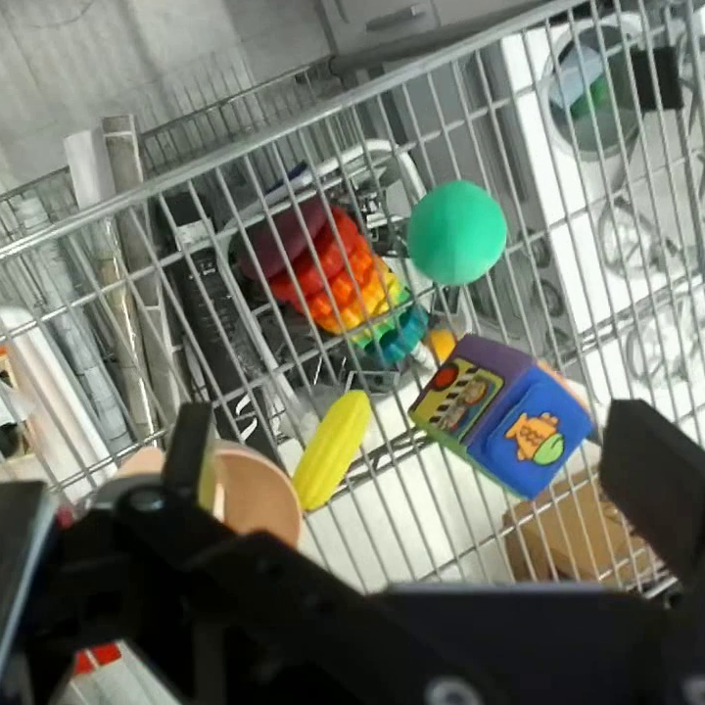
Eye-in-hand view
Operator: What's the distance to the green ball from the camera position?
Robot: Roughly 0.48 metres.
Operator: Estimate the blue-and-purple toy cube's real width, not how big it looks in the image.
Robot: Roughly 0.08 metres.
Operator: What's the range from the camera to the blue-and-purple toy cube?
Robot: Roughly 0.48 metres.
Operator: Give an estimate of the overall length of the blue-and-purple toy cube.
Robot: Roughly 0.11 metres.
